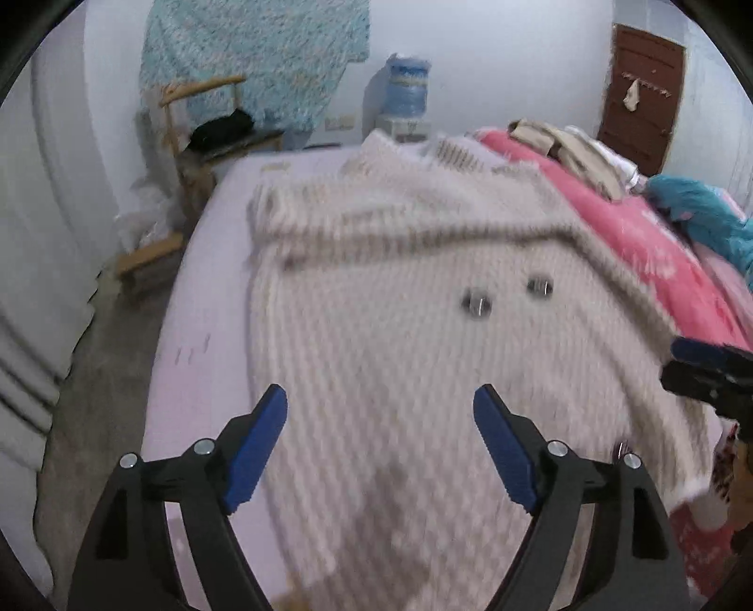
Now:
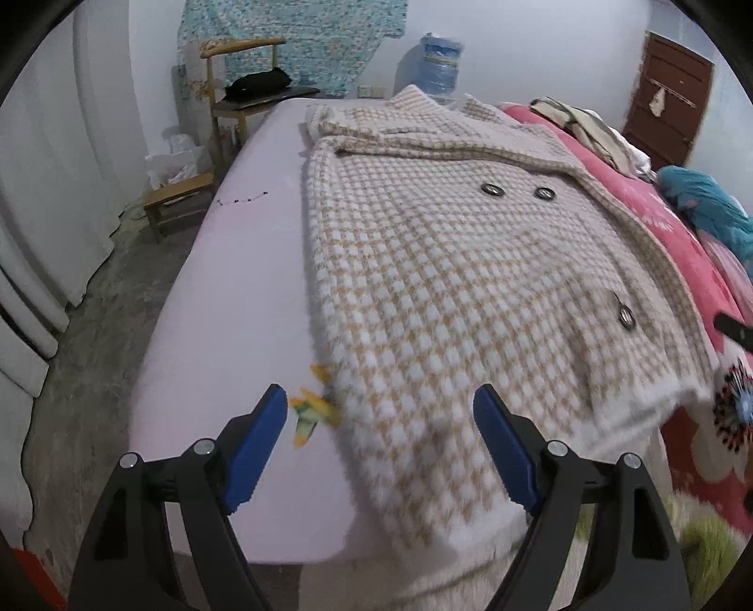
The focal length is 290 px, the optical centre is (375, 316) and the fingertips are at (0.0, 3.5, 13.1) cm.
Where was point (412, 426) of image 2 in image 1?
out of view
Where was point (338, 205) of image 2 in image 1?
[284, 367]
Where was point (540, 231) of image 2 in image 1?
[534, 371]
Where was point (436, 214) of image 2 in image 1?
[402, 358]
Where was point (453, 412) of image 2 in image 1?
out of view
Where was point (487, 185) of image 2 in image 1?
[469, 294]
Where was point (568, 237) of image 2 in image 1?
[567, 359]
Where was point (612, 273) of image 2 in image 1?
[615, 397]
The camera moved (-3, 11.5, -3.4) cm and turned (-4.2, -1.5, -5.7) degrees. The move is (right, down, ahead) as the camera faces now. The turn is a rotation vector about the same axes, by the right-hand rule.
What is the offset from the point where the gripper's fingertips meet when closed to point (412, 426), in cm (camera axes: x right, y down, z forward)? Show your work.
Match in image 1: out of view, so can't triangulate
Depth by eye ≈ 13.6 cm
Right of the camera ≈ 1.8 cm
Down from the camera ≈ 5.5 cm
From the fingertips = (right, down, depth) - fingertips = (1.8, 5.5, 13.6) - (0.0, 3.5, 13.1) = (1.8, 2.0, 0.5) cm
Between the fingers? no
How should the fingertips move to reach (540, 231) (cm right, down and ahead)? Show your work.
Match in image 1: (534, 371)
Lens distortion: too large to triangulate
Depth by eye ≈ 22.7 cm
Right of the camera ≈ 15.1 cm
Down from the camera ≈ -7.8 cm
From the fingertips = (right, down, depth) - fingertips = (15.1, -7.8, 22.7) - (0.0, 3.5, 13.1) = (15.1, -11.3, 9.6) cm
Between the fingers? no
